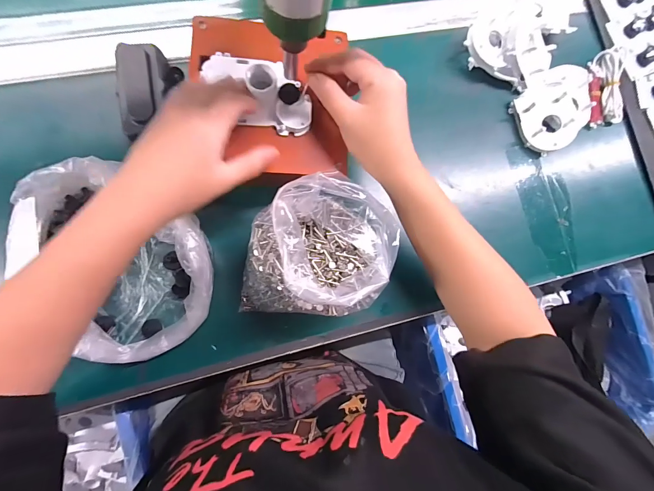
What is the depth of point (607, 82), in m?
0.427
